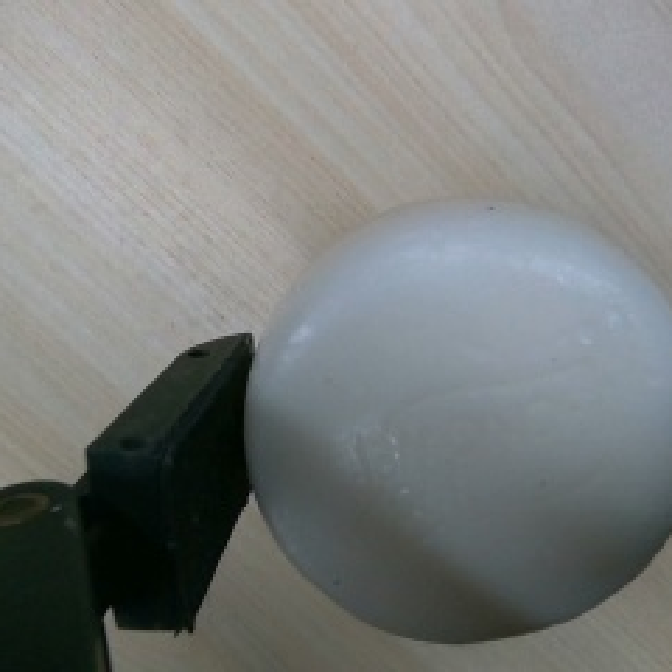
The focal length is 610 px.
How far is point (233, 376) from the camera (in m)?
0.09
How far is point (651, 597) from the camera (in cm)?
16.9
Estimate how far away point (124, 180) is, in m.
0.15
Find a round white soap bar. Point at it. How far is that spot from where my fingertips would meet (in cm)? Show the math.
Where the fingertips would meet: pixel (458, 371), depth ≈ 11.2 cm
Round white soap bar: pixel (474, 399), depth ≈ 7.0 cm
Ahead = object depth − fingertip depth = 7.0 − 11.2 = -4.2 cm
Right of the fingertips ≈ -0.1 cm
Down from the fingertips ≈ 0.1 cm
Distance = √(ahead² + right² + down²) = √((-4.2)² + (-0.1)² + 0.1²) = 4.2 cm
